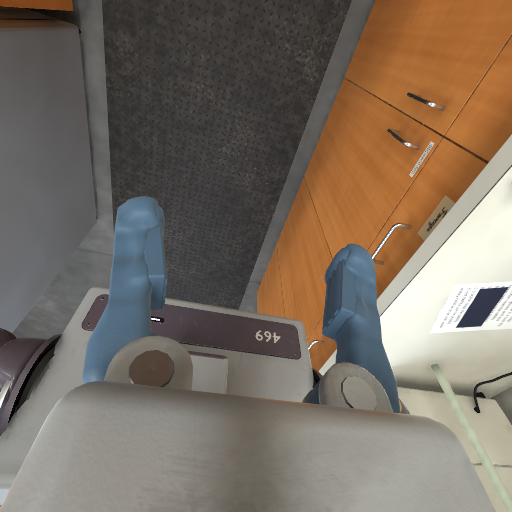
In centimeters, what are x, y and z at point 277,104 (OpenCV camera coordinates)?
(9.7, -68.7, 127.9)

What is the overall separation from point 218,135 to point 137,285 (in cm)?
141.8

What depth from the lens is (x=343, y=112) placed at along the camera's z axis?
41.95 inches

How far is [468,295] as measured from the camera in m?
0.537

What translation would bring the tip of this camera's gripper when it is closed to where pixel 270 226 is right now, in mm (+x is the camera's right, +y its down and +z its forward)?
(90, -172, 1584)

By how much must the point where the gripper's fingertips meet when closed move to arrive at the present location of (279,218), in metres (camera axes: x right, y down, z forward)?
(0.141, -0.216, 1.549)

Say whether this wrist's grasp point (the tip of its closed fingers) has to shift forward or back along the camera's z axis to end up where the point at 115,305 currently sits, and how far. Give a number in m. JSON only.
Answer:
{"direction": "back", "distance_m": 0.050}

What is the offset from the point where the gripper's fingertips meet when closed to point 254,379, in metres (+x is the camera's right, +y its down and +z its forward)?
(0.000, 0.148, 0.201)

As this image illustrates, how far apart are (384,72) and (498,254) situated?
25.12 inches

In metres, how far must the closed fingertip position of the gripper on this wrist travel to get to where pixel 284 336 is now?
0.284

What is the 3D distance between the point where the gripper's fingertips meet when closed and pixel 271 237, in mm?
1643

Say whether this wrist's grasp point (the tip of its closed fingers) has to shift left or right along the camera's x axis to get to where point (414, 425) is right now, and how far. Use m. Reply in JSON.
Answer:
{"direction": "right", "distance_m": 0.031}

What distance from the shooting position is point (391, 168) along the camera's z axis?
69.4 cm

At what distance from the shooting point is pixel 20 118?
2.851 feet

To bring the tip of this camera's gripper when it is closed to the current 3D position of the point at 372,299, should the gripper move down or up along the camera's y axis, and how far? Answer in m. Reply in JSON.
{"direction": "down", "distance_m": 0.023}

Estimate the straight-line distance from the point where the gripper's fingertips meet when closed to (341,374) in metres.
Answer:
0.066

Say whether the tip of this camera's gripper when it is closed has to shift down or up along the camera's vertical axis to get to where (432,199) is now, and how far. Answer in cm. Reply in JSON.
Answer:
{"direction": "up", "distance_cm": 10.3}

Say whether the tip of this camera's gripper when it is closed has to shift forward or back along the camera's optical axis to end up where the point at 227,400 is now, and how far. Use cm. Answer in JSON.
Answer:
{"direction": "back", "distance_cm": 7.6}

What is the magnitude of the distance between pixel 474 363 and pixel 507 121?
566mm

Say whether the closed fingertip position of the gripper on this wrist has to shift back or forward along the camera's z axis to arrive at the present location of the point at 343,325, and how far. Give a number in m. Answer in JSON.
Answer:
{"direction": "back", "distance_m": 0.026}
